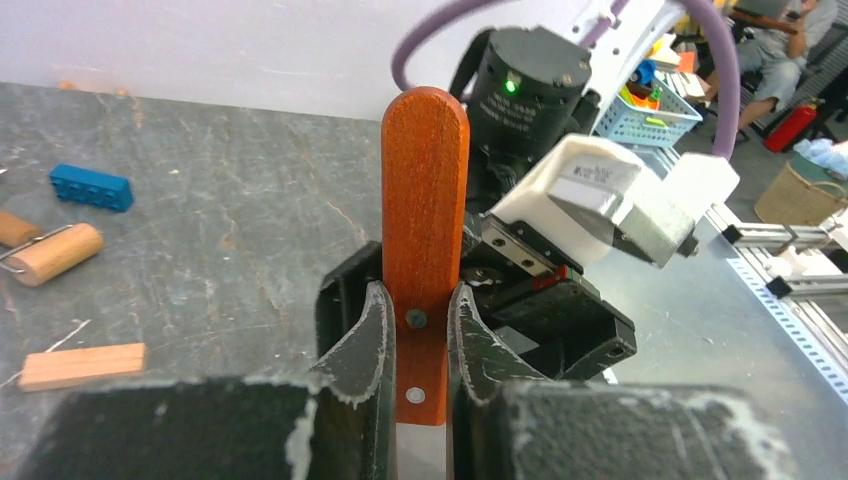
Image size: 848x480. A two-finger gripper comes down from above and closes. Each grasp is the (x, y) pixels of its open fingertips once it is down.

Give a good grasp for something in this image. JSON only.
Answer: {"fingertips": [[47, 197], [139, 193]]}

